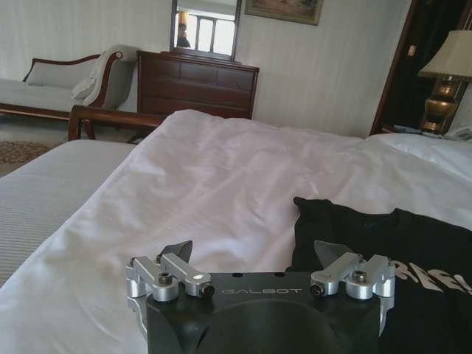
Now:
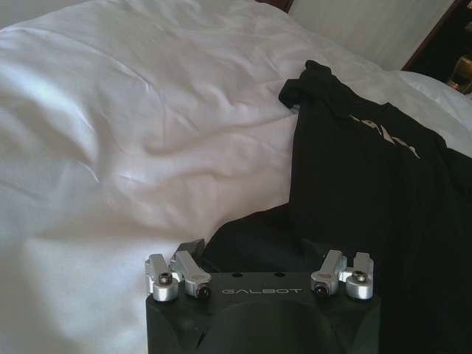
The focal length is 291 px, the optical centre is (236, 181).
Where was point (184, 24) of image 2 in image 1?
[148, 221]
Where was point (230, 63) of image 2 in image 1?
[211, 261]
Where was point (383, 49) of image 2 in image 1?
[350, 108]
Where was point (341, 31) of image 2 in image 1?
[306, 104]
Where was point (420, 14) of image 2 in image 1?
[370, 71]
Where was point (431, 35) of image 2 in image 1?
[388, 85]
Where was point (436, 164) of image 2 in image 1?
out of view
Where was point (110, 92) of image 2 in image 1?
out of view
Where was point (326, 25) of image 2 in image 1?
[291, 104]
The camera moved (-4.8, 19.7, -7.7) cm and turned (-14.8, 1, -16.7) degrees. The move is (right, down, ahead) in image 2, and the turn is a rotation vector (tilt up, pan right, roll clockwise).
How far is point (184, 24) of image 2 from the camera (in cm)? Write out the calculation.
Same point in image 1: (148, 221)
Lens distortion: small
Corrected for the turn = (148, 221) rotated by (14.8, -1, 16.7) degrees = (145, 118)
Disparity in y = 118 − 24 = 94 px
Pixels from centre = 118 − 181 = -63 px
Depth = (focal length × move down − pixels from centre × move ahead) ÷ disparity = (291 × 19.7 − (-63) × (-7.7)) ÷ 94 = (5732.7 − 485.1) ÷ 94 = 5247.6 ÷ 94 = 55.8 cm
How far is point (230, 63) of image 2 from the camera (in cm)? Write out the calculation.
Same point in image 1: (211, 261)
Lens distortion: small
Corrected for the turn = (211, 261) rotated by (14.8, -1, 16.7) degrees = (196, 174)
Disparity in y = 174 − 63 = 111 px
Pixels from centre = 174 − 181 = -7 px
Depth = (focal length × move down − pixels from centre × move ahead) ÷ disparity = (291 × 19.7 − (-7) × (-7.7)) ÷ 111 = (5732.7 − 53.9) ÷ 111 = 5678.8 ÷ 111 = 51.2 cm
